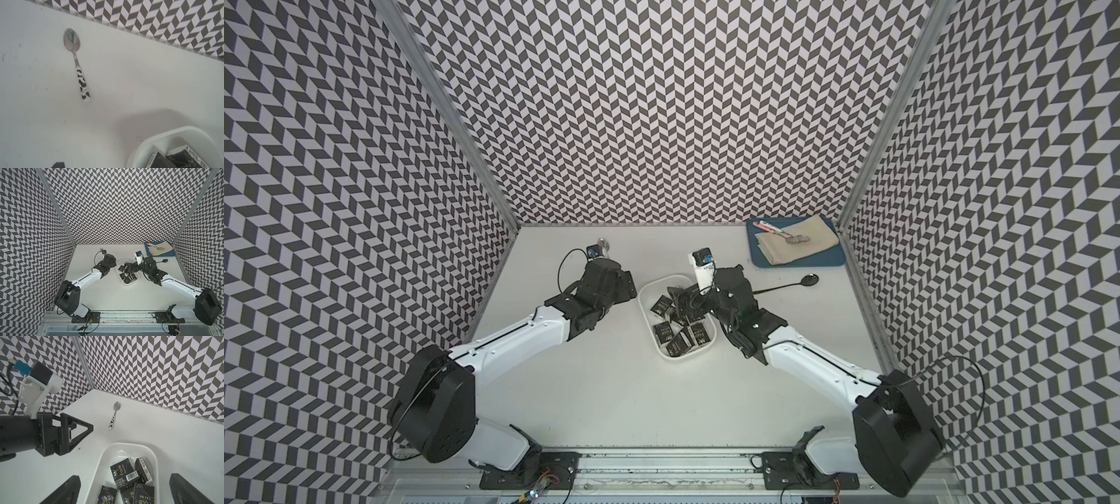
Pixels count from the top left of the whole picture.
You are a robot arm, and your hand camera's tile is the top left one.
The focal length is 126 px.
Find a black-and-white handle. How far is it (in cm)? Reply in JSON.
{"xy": [83, 83], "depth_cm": 27.9}
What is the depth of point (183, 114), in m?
0.31
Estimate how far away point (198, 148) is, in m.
0.25
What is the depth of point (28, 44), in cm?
30.0
